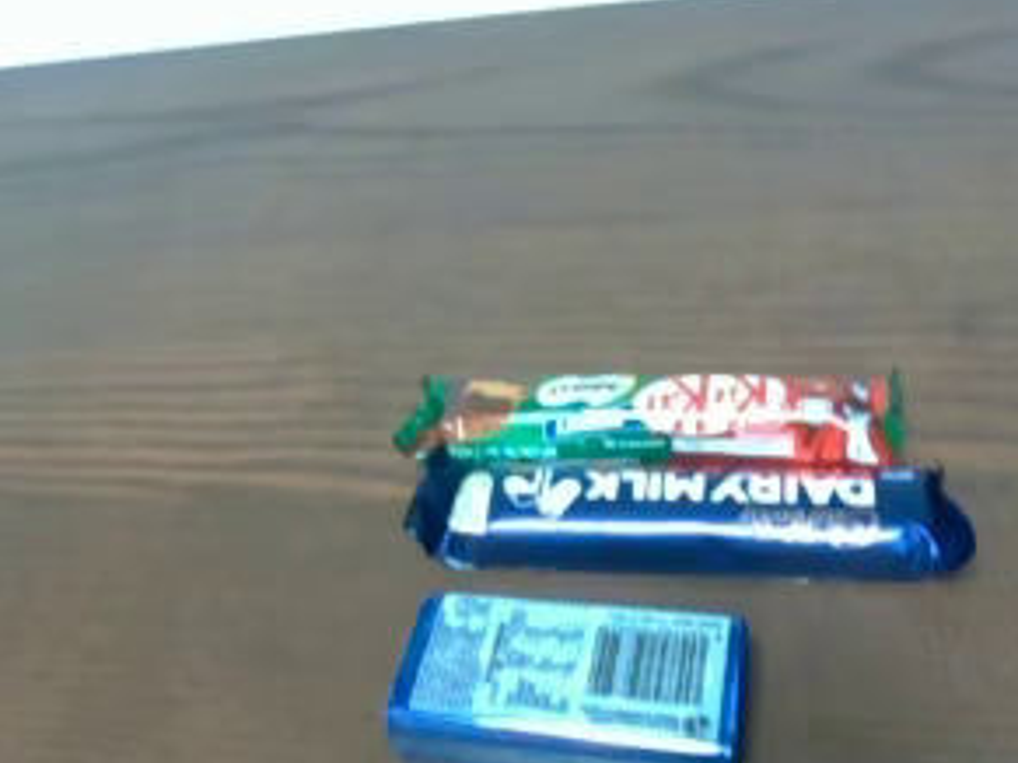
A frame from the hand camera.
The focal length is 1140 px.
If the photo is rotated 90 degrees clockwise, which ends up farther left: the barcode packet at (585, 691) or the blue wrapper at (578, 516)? The barcode packet.
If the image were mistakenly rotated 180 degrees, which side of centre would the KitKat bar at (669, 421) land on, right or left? Left.
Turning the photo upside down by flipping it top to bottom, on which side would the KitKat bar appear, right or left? Right.
